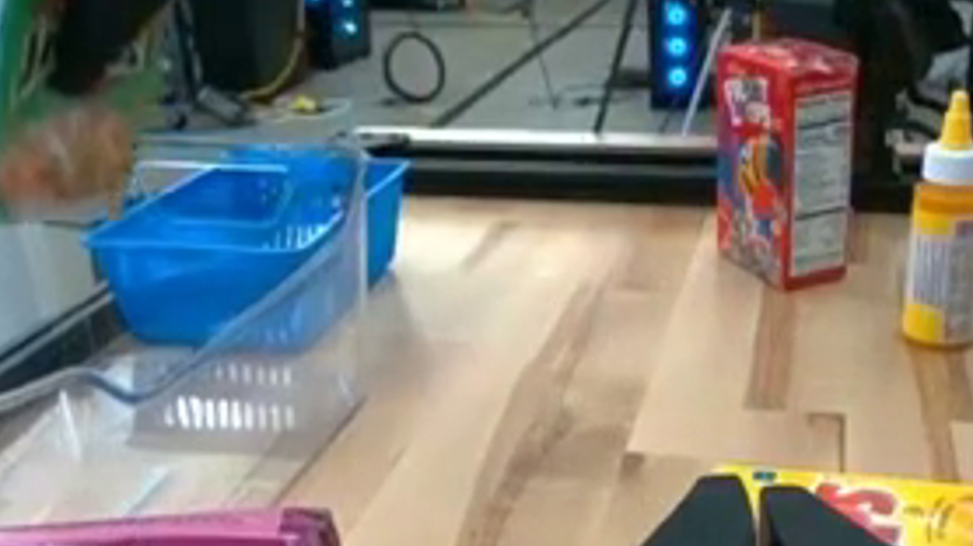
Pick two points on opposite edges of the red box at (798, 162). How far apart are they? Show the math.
Physical span ≈ 7.5 cm
Edge pixels: (719, 162), (848, 162)
Span in pixels = 848 - 719 = 129 px
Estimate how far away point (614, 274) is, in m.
0.644
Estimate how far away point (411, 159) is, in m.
0.796
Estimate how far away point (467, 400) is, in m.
0.530
